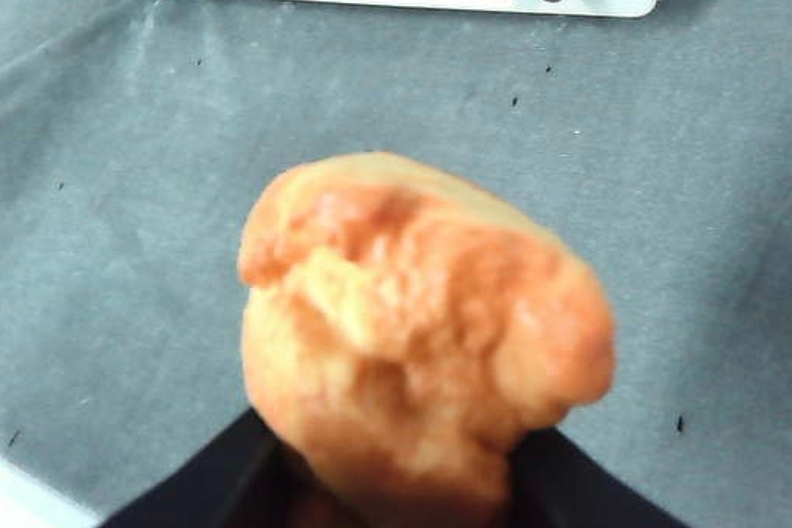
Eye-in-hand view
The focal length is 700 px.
the golden-orange bread width estimate: 4.5 cm
the golden-orange bread z distance from camera: 8.0 cm
